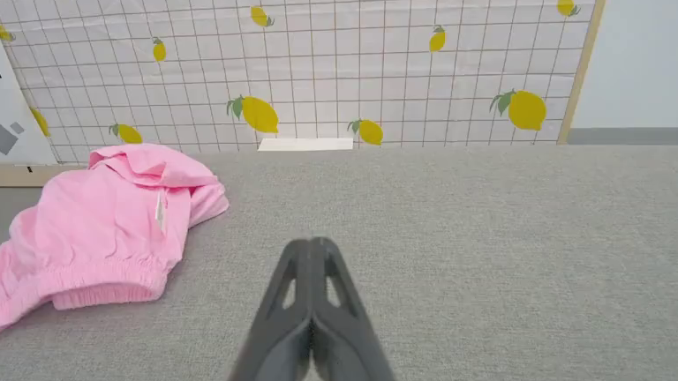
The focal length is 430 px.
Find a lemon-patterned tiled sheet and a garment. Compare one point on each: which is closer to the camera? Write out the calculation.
Lemon-patterned tiled sheet: pixel (207, 35), depth ≈ 90.3 cm
Garment: pixel (88, 253), depth ≈ 29.8 cm
Depths: 29.8 < 90.3
Answer: garment
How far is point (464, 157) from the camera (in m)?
0.46
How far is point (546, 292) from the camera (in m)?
0.28
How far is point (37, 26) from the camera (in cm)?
93.0
